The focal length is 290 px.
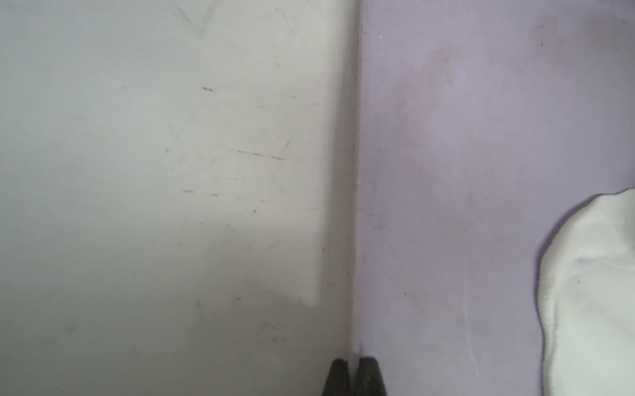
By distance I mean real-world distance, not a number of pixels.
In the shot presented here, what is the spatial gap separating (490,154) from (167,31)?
0.415 feet

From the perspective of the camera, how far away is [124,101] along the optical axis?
0.099 m

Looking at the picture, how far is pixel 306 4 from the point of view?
0.113 metres

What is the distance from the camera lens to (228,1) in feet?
0.359

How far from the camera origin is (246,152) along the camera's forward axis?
0.335 ft

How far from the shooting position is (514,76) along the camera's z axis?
0.120 meters

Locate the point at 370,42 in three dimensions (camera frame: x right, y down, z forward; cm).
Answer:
(2.1, -5.7, 11.3)

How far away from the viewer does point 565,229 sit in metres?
0.111

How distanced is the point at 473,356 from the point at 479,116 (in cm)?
8.9

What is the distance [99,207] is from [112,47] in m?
0.048

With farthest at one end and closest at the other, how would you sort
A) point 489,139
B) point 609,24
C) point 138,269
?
point 609,24 → point 489,139 → point 138,269

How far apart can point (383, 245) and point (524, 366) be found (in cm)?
7.1

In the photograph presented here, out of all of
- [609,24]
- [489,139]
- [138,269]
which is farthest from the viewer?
[609,24]

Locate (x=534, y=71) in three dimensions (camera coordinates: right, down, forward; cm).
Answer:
(9.8, -5.4, 12.3)

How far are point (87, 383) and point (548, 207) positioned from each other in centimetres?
17.0

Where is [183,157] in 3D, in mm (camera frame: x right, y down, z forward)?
(-42, -12, 99)

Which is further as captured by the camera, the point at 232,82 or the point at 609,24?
the point at 609,24

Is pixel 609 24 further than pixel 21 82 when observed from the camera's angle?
Yes

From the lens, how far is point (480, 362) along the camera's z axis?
0.330 feet

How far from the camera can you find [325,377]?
97mm

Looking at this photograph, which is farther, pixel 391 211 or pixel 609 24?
pixel 609 24

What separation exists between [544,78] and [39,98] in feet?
0.617

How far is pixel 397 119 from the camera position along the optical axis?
0.362 ft
